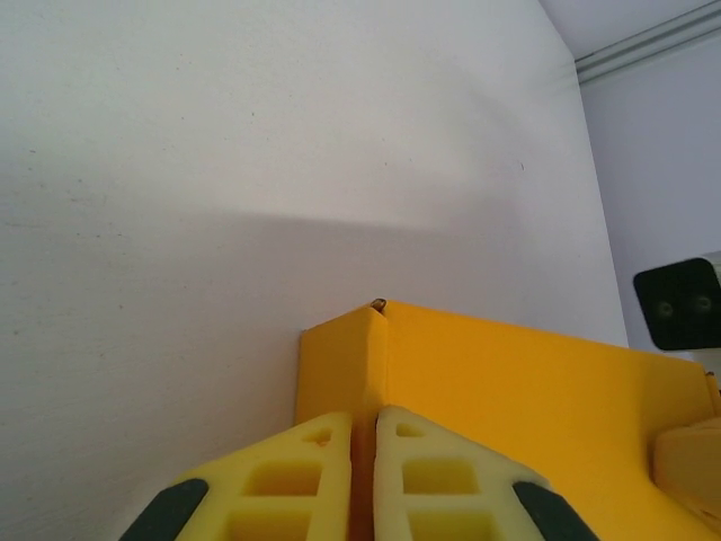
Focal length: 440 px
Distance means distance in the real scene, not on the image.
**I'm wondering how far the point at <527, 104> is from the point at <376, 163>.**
27.9 centimetres

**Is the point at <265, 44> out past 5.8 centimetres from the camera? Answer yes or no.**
yes

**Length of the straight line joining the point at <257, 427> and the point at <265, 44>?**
11.8 centimetres

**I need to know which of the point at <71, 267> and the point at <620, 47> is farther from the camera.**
the point at <620, 47>

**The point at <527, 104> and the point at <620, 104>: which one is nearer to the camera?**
the point at <527, 104>

